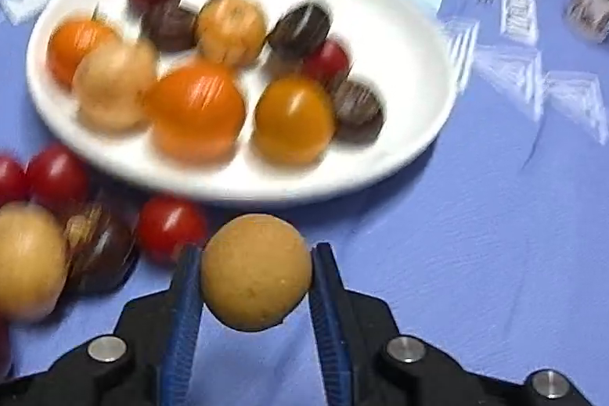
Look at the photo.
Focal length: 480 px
Could you tell me the width of the round yellow-brown spotted fruit at <254, 266>? Answer in cm.
2.8 centimeters
How far apart are the dark brown fruit at <359, 107> and the white plate at <398, 50> in real space, point to point? Answer in cm.
9.0 centimeters
I want to know how far the dark brown fruit at <359, 107> is from the camera. Answer in cm.
24.2 centimeters
Which one is closer up, the white plate or the round yellow-brown spotted fruit at <254, 266>?
The round yellow-brown spotted fruit
